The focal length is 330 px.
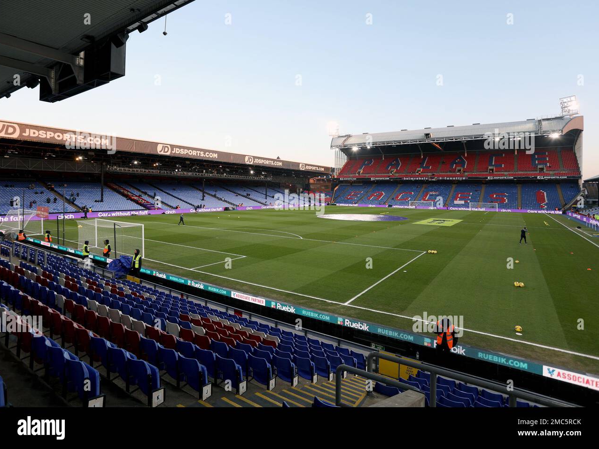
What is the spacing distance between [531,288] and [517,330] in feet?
18.8

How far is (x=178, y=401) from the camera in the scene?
567 centimetres

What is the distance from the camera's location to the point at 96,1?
5.48 meters

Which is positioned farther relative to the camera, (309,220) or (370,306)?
(309,220)

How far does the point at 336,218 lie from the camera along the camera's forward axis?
153 ft

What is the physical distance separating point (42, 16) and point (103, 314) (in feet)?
22.7

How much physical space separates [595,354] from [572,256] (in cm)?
1602

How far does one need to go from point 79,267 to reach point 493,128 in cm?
8239

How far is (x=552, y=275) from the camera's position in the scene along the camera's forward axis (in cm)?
1717

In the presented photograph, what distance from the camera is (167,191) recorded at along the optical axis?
62448mm

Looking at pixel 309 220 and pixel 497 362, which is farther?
pixel 309 220

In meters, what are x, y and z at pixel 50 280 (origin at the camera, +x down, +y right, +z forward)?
(2.04, -9.01, 11.86)

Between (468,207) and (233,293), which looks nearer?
(233,293)

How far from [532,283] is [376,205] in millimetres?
59505

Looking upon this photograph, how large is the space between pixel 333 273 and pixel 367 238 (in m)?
12.3

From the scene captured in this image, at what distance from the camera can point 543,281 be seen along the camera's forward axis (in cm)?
1624

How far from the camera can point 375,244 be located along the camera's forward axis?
1018 inches

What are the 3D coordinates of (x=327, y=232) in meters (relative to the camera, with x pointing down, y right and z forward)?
(0.82, 2.75, 32.47)

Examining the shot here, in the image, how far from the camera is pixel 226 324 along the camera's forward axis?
9.90m

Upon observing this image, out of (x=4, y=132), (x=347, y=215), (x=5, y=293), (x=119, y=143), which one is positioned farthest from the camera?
(x=347, y=215)

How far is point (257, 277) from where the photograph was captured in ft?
54.5

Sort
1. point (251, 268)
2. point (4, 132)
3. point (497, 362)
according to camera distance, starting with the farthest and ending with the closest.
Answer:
point (4, 132), point (251, 268), point (497, 362)

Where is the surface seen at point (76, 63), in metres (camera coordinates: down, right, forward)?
(-3.46, -4.80, 7.03)
